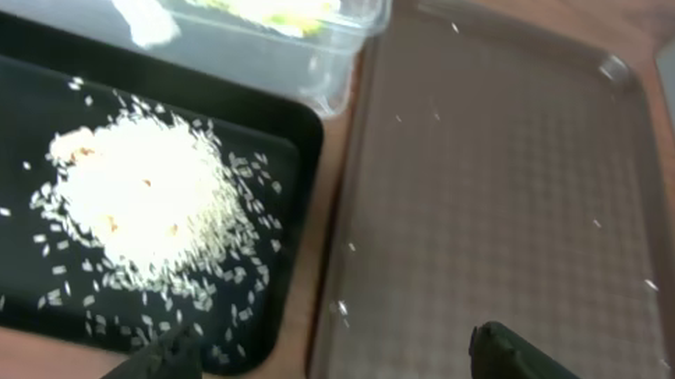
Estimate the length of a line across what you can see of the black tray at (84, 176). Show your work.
Real size ≈ 19.1 cm
Edges: (49, 334), (113, 47)
Size in pixels = √((113 − 49)² + (334 − 47)²) = 294 px
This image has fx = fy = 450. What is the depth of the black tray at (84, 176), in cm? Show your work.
Depth = focal length × real size ÷ size in pixels = 450 × 19.1 ÷ 294 = 29.2 cm
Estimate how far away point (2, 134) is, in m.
0.305
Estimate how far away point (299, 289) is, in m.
0.314
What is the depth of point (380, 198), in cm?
35.6
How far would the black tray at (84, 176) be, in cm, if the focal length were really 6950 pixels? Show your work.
Depth = focal length × real size ÷ size in pixels = 6950 × 19.1 ÷ 294 = 451.5 cm
